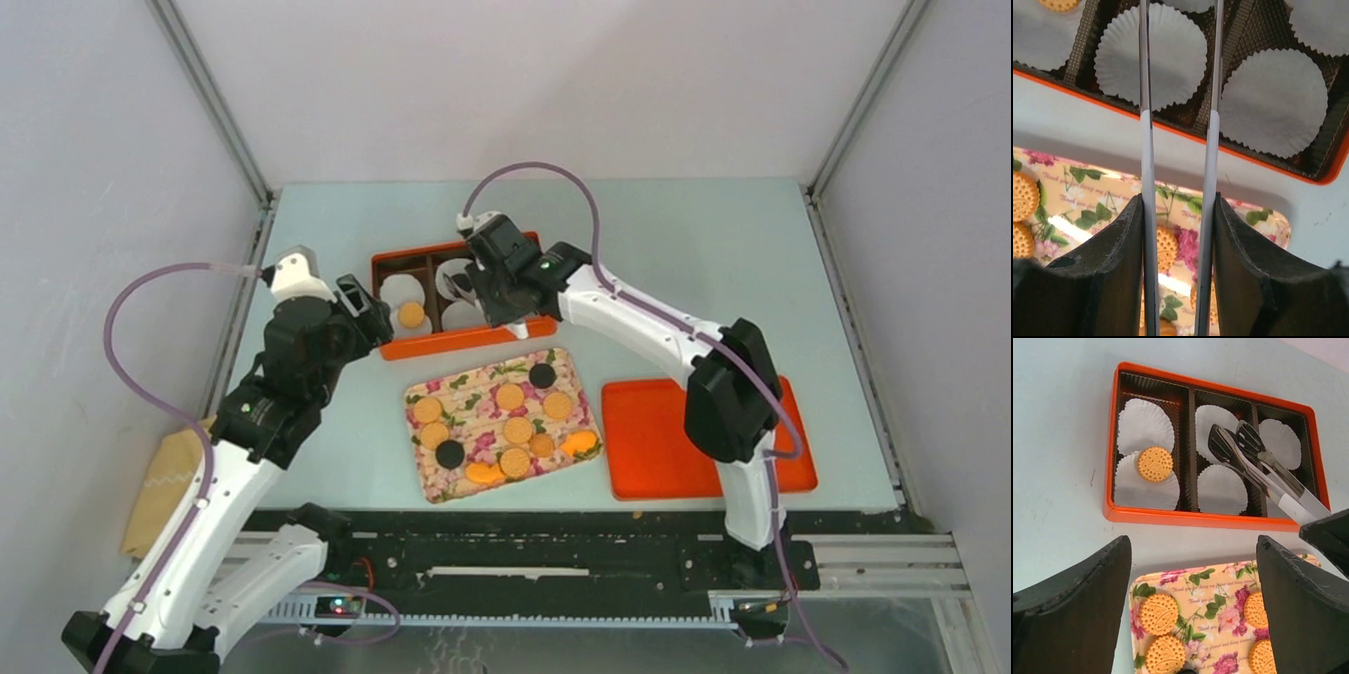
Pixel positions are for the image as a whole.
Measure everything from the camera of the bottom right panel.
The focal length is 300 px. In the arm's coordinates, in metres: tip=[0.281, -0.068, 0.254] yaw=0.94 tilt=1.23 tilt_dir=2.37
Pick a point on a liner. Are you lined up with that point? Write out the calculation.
Liner: at (1219, 489)
Where the gripper would land, going straight down: (1121, 582)
Error right in the picture ~ 0.128 m
Error up in the picture ~ 0.135 m
Picture right, in the arm's axes = (cos(yaw), sin(yaw)) = (cos(0.94), sin(0.94)) = (0.590, 0.808)
Picture up, in the arm's axes = (-sin(yaw), cos(yaw)) = (-0.808, 0.590)
Move = error right * picture right + error up * picture up = 0.128 * (0.590, 0.808) + 0.135 * (-0.808, 0.590) = (-0.034, 0.183) m
Target = tip + move = (0.281, -0.068) + (-0.034, 0.183) = (0.247, 0.115) m
Length of the move = sqrt((-0.034)**2 + 0.183**2) = 0.186 m
Lined up (within 0.02 m)? 0.186 >= 0.02, so no
